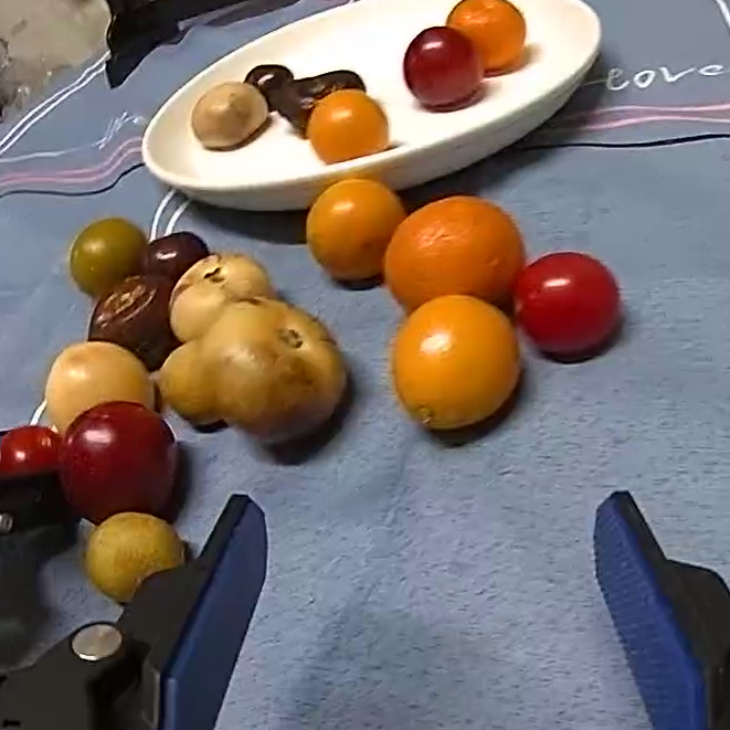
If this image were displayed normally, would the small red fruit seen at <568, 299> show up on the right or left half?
right

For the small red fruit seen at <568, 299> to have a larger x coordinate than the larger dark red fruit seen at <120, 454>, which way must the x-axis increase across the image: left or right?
right

